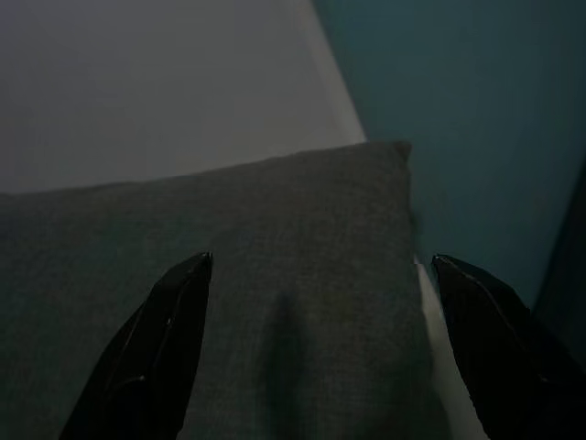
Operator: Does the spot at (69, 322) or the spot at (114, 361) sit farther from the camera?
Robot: The spot at (69, 322).
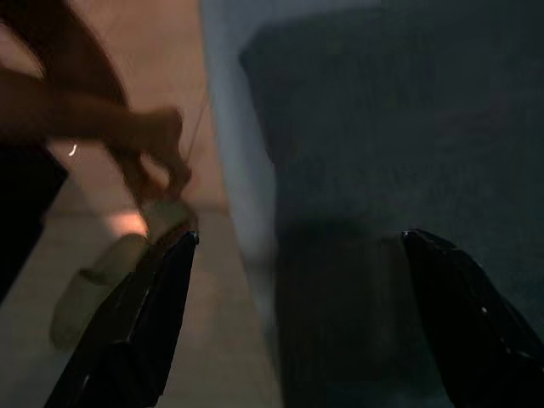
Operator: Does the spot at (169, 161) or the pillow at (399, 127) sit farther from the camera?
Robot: The spot at (169, 161).
